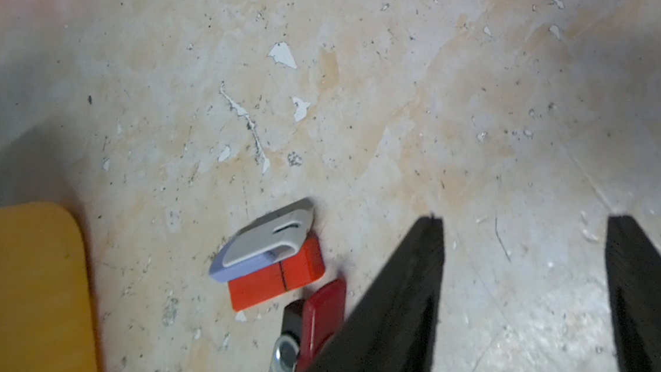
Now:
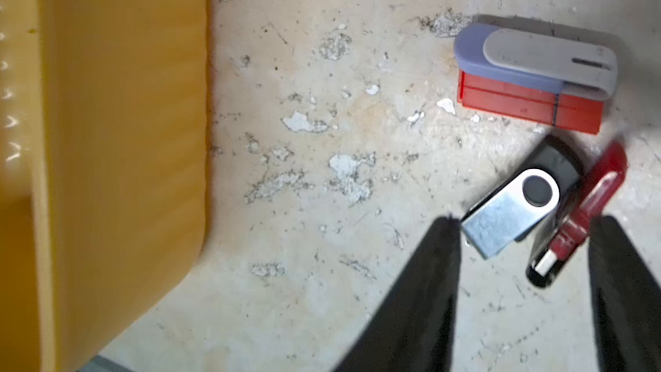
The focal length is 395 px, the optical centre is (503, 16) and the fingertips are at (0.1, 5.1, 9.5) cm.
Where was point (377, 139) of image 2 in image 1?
out of view
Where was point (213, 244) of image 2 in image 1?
out of view
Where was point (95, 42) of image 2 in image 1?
out of view
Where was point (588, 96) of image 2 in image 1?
[297, 253]
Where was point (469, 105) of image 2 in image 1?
[242, 308]
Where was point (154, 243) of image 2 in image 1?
out of view
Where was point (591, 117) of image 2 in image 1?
[302, 269]
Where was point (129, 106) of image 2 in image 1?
out of view
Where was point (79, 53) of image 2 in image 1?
out of view
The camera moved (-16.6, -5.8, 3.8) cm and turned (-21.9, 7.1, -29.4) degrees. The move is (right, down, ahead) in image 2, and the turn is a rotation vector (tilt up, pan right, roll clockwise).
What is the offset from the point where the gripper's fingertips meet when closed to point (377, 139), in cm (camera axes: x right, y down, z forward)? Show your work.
Match in image 1: out of view, so can't triangulate
Depth by eye ≈ 17.2 cm
Right of the camera ≈ -5.5 cm
Down from the camera ≈ 5.0 cm
From the fingertips = (right, down, depth) − fingertips = (-5.5, 5.0, 17.2) − (0.1, 5.1, 9.5) = (-5.6, -0.1, 7.7) cm
Between the fingers? no
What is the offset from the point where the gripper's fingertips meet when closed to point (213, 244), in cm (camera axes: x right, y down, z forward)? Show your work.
Match in image 1: out of view, so can't triangulate
Depth by eye ≈ 20.2 cm
Right of the camera ≈ -14.9 cm
Down from the camera ≈ 10.9 cm
From the fingertips = (right, down, depth) − fingertips = (-14.9, 10.9, 20.2) − (0.1, 5.1, 9.5) = (-15.0, 5.8, 10.7) cm
Between the fingers? no
